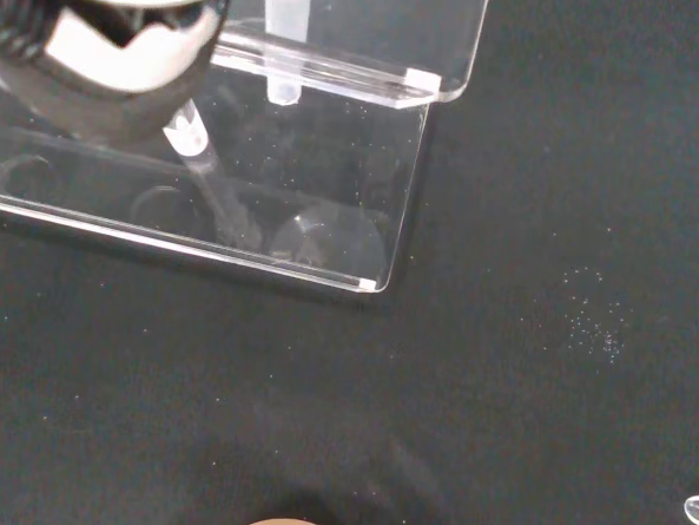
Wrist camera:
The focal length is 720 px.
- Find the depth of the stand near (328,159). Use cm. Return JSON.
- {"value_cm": 32.2}
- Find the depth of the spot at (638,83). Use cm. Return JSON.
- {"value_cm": 33.3}
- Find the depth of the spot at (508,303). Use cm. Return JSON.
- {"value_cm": 31.1}
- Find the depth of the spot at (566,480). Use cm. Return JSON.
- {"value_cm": 29.6}
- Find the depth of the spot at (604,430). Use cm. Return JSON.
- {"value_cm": 30.0}
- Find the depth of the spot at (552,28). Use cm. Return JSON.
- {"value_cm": 33.8}
